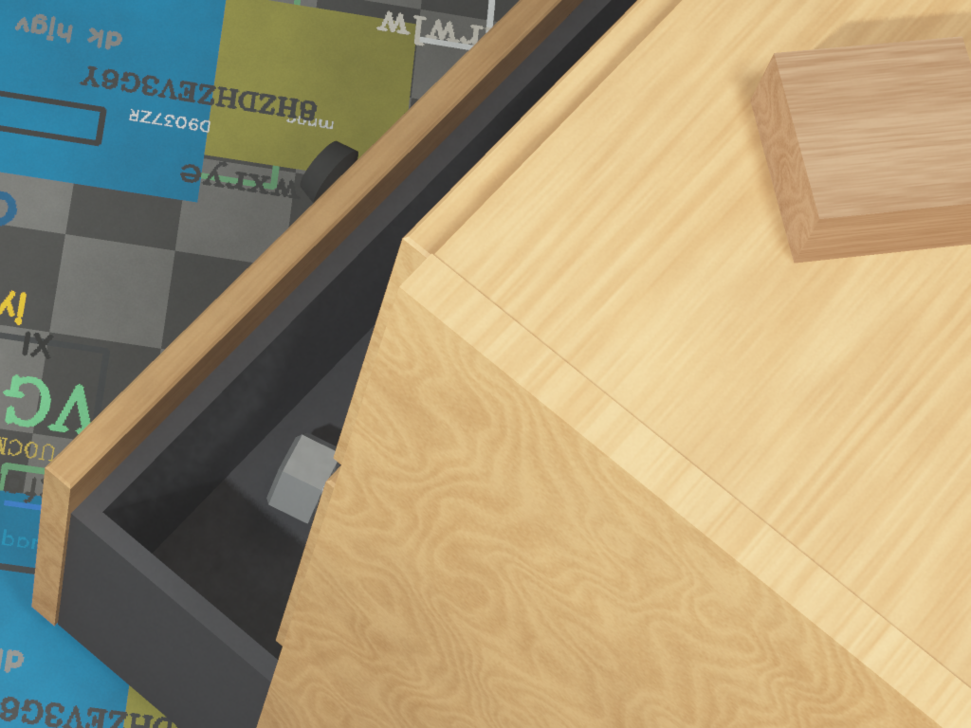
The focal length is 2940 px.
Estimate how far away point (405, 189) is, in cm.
113.7
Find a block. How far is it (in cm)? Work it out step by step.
Pixel: (869, 147)
Opposite edges: (857, 45), (875, 254)
Apparent size = √((875 − 857)² + (254 − 45)²) = 210 px
Physical size ≈ 5.3 cm
Distance = focal length × physical size / apparent size = 2940 × 5.3 / 210 = 74.2 cm
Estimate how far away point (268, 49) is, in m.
1.303
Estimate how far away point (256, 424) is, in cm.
117.5
